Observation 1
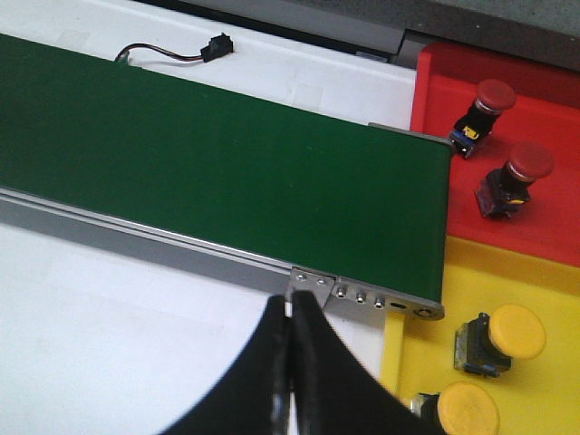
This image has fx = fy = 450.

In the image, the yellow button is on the right.
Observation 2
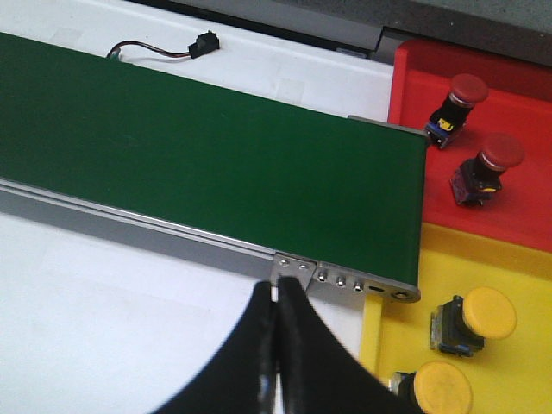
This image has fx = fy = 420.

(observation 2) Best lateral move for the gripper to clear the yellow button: left.
